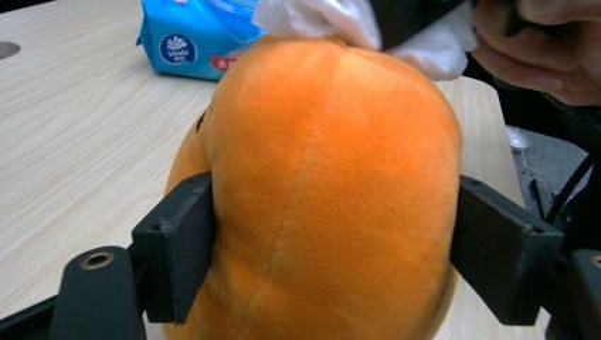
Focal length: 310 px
The point at 396,322 is at a depth of 72 mm.
The distance from the camera to the point at 598,146 comes out to 268 mm.
Between the point at 282,92 and the point at 519,152, the one closer to the camera is the point at 282,92.
Measured from the camera, the farther of the point at 546,132 and the point at 53,53 is the point at 546,132.
The estimated depth of the point at 77,132 from the camera is 238 mm.
Taking depth into account, the point at 53,53 and the point at 519,152 are 1648 mm apart.
